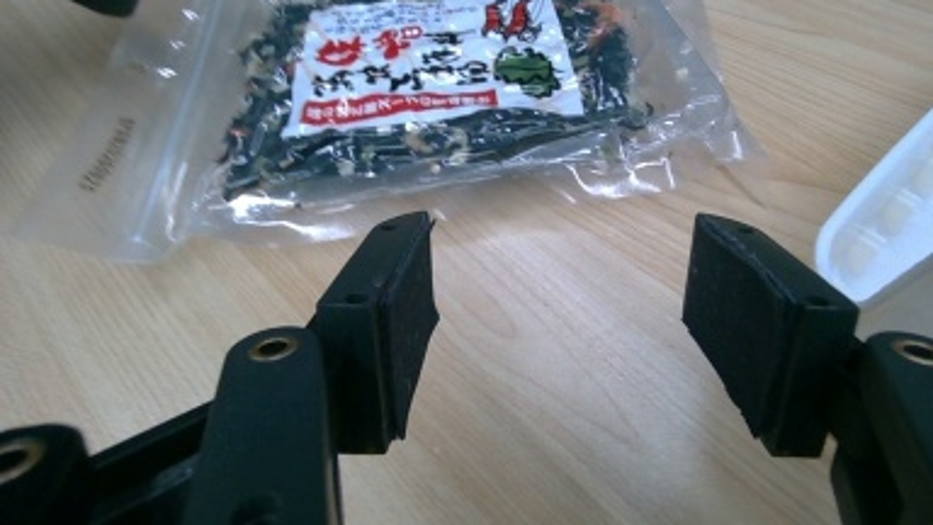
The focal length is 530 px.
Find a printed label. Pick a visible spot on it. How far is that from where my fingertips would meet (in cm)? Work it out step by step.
Where the fingertips would meet: pixel (556, 263), depth ≈ 11.2 cm
Printed label: pixel (406, 61), depth ≈ 22.6 cm
Forward = object depth - fingertip depth = 22.6 - 11.2 = 11.4 cm
Right of the fingertips ≈ -5.5 cm
Down from the fingertips ≈ -8.0 cm
Total distance = sqrt(forward^2 + right^2 + down^2) = sqrt(11.4^2 + (-5.5)^2 + (-8.0)^2) = 15.0 cm
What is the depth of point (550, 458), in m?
0.145
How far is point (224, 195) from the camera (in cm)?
19.7
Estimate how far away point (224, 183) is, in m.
0.203
